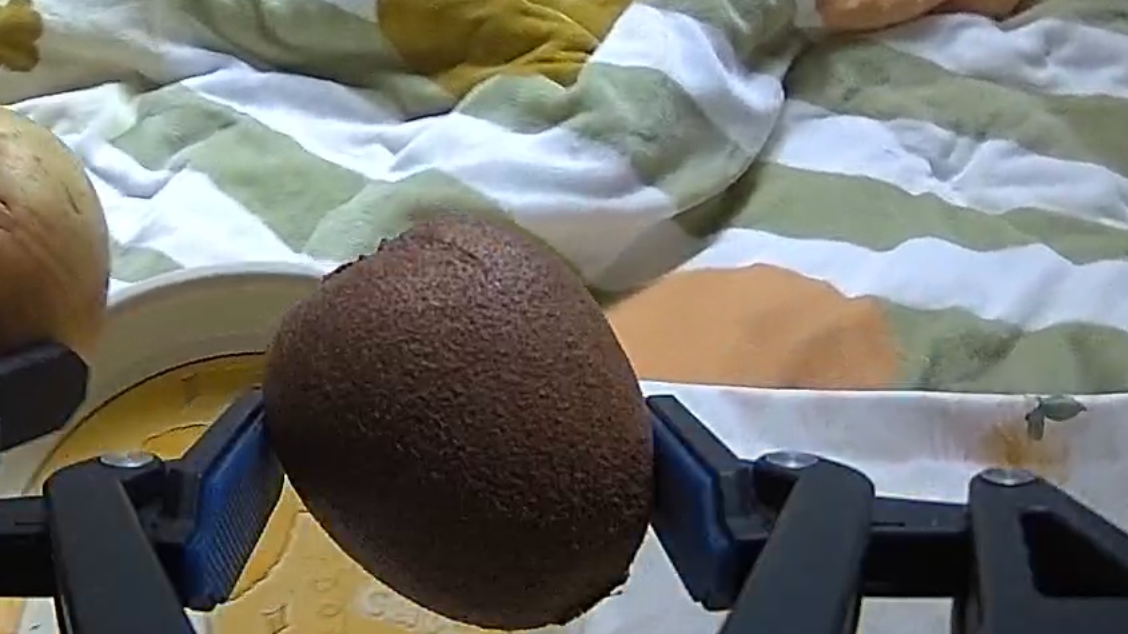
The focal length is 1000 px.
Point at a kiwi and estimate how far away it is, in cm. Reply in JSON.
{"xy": [455, 407], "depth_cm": 10.8}
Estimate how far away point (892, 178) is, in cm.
58.8
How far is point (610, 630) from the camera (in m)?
0.254
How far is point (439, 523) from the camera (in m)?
0.107
